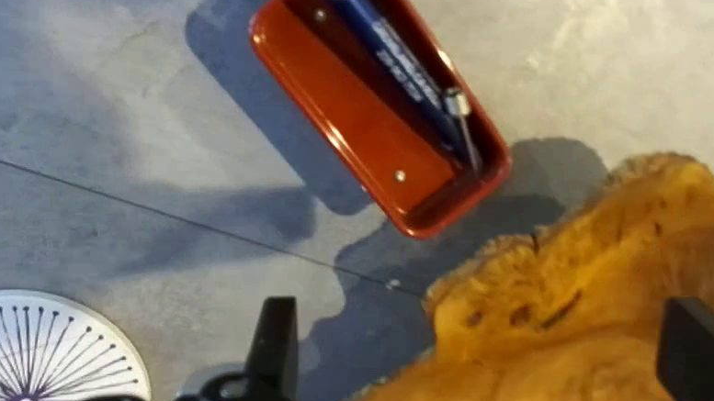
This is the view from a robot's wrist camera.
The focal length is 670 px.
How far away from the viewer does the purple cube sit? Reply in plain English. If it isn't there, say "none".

none

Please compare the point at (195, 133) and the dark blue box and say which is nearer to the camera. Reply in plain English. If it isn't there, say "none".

none

Please report the distance between the lens and the point at (16, 261). Reply in plain English.

The distance from the camera to the point at (16, 261) is 0.272 meters.

Tell me the distance between the point at (27, 22) and the blue pen near (402, 63). Reply in plain English. If it isn't there, say "none".

A straight line from the point at (27, 22) to the blue pen near (402, 63) would be 0.136 meters long.

